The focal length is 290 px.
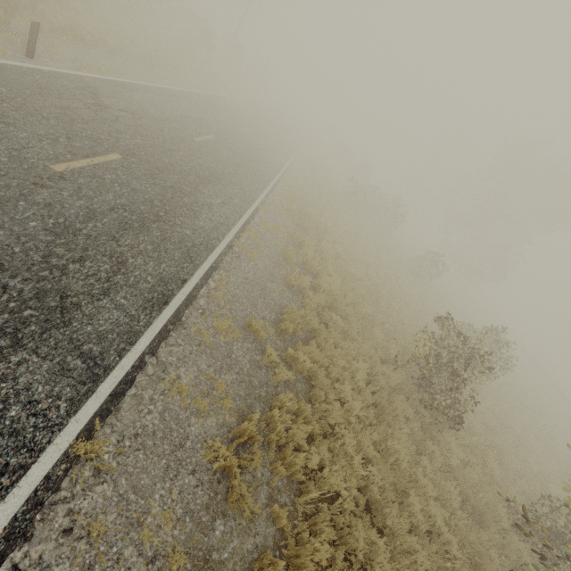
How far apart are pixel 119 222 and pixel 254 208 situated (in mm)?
6414

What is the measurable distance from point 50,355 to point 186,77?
22164mm

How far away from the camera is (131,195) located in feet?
23.2

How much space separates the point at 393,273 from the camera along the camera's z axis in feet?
63.7

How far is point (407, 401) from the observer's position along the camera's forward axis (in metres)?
10.2

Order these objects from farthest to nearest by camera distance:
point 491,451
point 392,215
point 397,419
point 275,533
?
point 392,215, point 491,451, point 397,419, point 275,533

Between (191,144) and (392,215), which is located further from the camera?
(392,215)

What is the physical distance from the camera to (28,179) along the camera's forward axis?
212 inches

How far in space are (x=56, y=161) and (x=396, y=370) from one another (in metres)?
11.1

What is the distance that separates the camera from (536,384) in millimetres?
27156

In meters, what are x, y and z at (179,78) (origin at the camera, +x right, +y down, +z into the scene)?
(-6.79, -13.27, 18.34)

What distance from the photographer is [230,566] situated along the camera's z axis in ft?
12.5

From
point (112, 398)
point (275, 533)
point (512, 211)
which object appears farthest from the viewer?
point (512, 211)

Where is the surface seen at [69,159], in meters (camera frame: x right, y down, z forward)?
(-4.90, -2.86, 6.46)

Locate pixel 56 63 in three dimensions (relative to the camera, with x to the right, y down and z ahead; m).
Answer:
(-7.60, -7.37, 9.48)

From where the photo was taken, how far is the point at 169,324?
5.54 metres

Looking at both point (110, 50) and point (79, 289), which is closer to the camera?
point (79, 289)

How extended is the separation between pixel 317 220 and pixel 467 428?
1137 cm

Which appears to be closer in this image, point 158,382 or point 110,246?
point 158,382

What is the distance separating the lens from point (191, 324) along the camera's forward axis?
5.99 metres

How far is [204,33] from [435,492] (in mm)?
34253

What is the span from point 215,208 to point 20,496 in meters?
8.16
